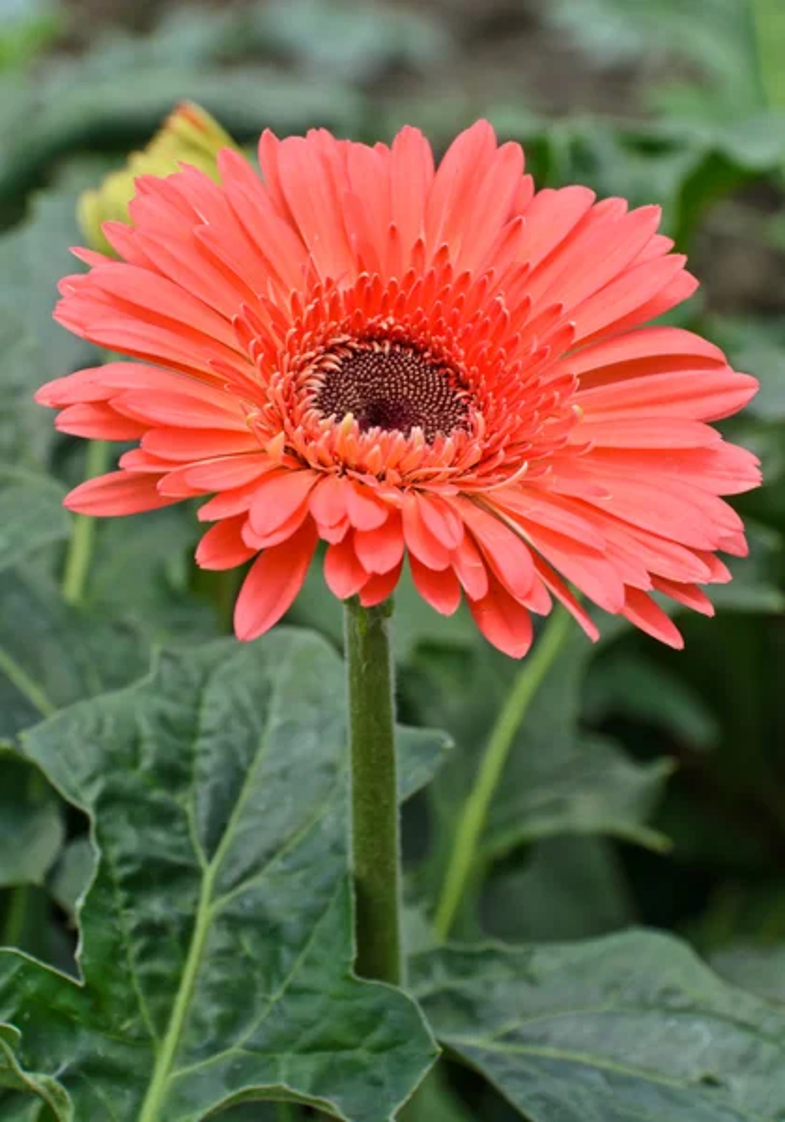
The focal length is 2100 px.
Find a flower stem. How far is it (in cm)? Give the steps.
Position in the image: (372, 793)
Edge pixels: (354, 599), (380, 980)
Size in the image = √((380 − 354)² + (980 − 599)²) = 382 px
Physical size ≈ 5.3 cm
Depth = focal length × physical size ÷ size in the image = 2100 × 5.3 ÷ 382 = 29.1 cm
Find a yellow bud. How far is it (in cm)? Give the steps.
Position in the image: (154, 161)
Edge pixels: (83, 227), (214, 118)
Size in the image = √((214 − 83)² + (227 − 118)²) = 170 px
Physical size ≈ 2.9 cm
Depth = focal length × physical size ÷ size in the image = 2100 × 2.9 ÷ 170 = 35.8 cm
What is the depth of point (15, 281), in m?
0.410
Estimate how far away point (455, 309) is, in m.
0.305
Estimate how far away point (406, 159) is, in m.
0.300
